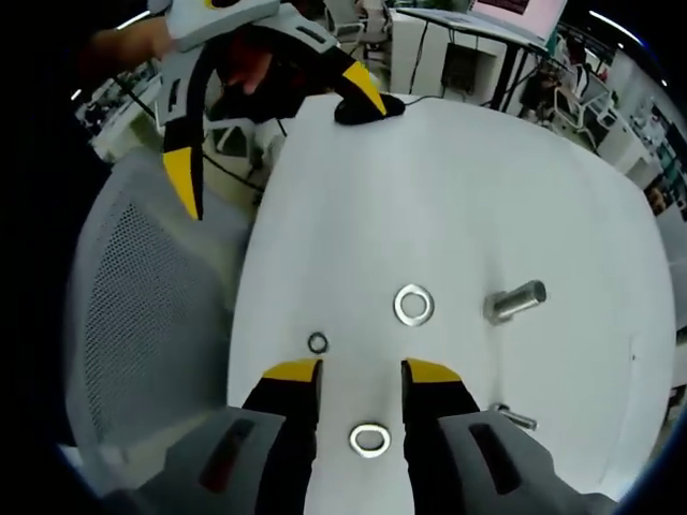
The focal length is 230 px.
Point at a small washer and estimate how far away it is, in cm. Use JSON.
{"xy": [409, 290], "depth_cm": 18.9}
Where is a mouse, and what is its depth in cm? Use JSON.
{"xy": [351, 113], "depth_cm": 26.6}
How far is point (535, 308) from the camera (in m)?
0.170
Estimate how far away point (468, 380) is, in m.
0.155
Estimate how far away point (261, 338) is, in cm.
18.3
